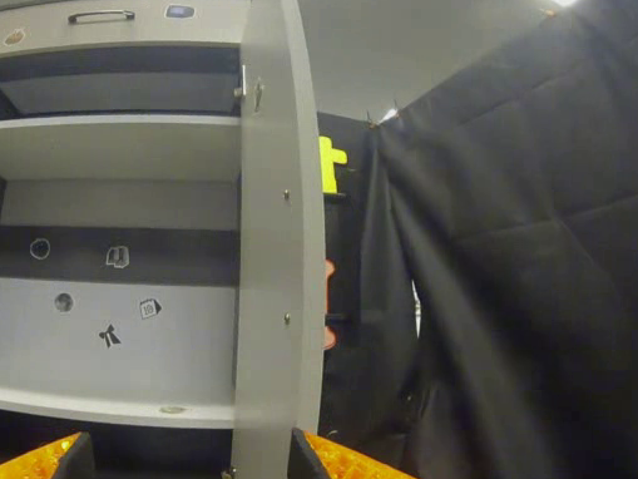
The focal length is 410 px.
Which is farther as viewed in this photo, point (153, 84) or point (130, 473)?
point (153, 84)

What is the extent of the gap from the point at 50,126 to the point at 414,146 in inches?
46.41

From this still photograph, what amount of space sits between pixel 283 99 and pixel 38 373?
2.340 ft

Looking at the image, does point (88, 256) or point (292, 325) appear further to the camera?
point (88, 256)

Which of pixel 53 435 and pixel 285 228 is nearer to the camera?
pixel 285 228

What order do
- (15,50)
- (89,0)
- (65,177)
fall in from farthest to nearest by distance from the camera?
1. (65,177)
2. (89,0)
3. (15,50)

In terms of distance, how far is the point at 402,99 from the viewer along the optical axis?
66.24 inches

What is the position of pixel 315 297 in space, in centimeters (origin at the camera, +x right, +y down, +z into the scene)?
(-0.2, 3.8, 23.4)

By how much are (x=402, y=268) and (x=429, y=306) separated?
0.593 feet

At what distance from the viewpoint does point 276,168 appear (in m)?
0.323

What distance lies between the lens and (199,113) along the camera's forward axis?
31.46 inches

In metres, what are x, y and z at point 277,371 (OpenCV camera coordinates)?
(-0.026, 0.105, 0.269)

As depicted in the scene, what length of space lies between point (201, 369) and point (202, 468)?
0.220 m

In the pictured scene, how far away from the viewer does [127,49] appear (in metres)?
0.543

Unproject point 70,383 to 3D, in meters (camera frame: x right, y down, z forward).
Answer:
(-0.424, 0.291, 0.563)

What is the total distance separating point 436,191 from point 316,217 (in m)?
1.092

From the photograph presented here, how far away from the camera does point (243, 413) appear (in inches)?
14.81

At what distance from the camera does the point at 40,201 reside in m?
0.666

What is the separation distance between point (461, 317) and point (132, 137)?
0.971m

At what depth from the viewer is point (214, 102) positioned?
75.9cm

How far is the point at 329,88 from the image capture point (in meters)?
1.555

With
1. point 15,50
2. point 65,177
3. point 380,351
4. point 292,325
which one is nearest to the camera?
point 292,325

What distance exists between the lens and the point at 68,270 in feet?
2.162
